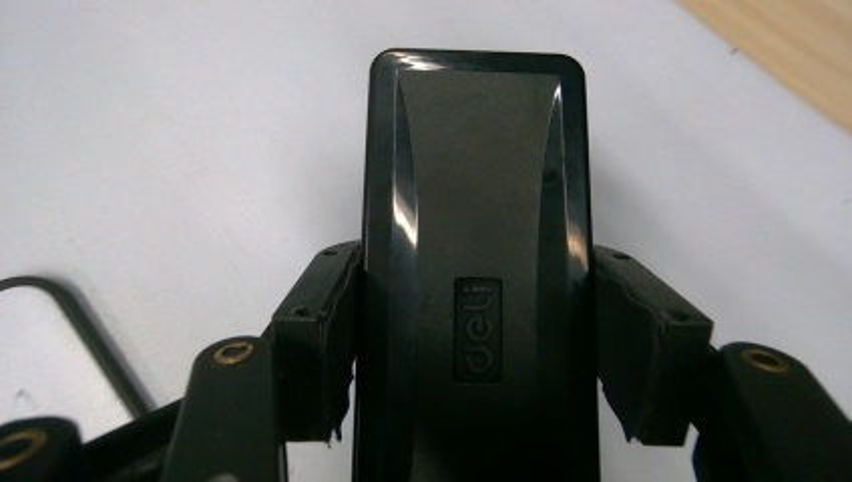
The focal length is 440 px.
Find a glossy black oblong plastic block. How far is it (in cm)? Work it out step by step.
Location: (477, 388)
Opposite edges: (364, 266), (589, 266)
Apparent size = 589 − 364 = 225 px
Actual size ≈ 4.1 cm
Depth = focal length × actual size / apparent size = 440 × 4.1 / 225 = 8.0 cm
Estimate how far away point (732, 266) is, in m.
0.146
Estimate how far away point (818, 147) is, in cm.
15.6
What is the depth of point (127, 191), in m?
0.158
